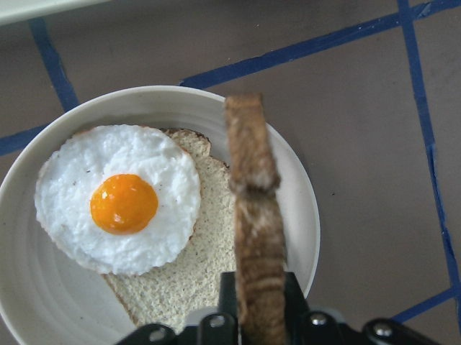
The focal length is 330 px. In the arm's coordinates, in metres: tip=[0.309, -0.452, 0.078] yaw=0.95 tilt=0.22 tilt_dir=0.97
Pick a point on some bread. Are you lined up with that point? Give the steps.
Bread: pixel (255, 180)
Going straight down, the gripper lands at: (229, 252)
Offset right in the image ≈ -0.011 m (measured parallel to the ground, though from here the point appears right of the landing spot)
Offset up in the image ≈ 0.060 m
Image right, in the arm's axes = (cos(yaw), sin(yaw)) = (cos(0.95), sin(0.95)) = (0.582, 0.813)
Image up, in the arm's axes = (-sin(yaw), cos(yaw)) = (-0.813, 0.582)
Move = offset right × image right + offset up × image up = -0.011 × (0.582, 0.813) + 0.060 × (-0.813, 0.582) = (-0.055, 0.026) m
Target = tip + move = (0.309, -0.452) + (-0.055, 0.026) = (0.254, -0.426) m
Distance to move = √((-0.055)² + 0.026²) = 0.061 m
Lined up (within 0.02 m)? 0.061 ≥ 0.02, so no
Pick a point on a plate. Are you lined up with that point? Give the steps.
Plate: pixel (56, 302)
Going straight down, the gripper lands at: (229, 252)
Offset right in the image ≈ -0.110 m
Offset up in the image ≈ -0.025 m
Image right, in the arm's axes = (cos(yaw), sin(yaw)) = (cos(0.95), sin(0.95)) = (0.582, 0.813)
Image up, in the arm's axes = (-sin(yaw), cos(yaw)) = (-0.813, 0.582)
Move = offset right × image right + offset up × image up = -0.110 × (0.582, 0.813) + (-0.025) × (-0.813, 0.582) = (-0.044, -0.104) m
Target = tip + move = (0.309, -0.452) + (-0.044, -0.104) = (0.265, -0.556) m
Distance to move = √((-0.044)² + (-0.104)²) = 0.113 m
Lined up (within 0.02 m)? 0.113 ≥ 0.02, so no
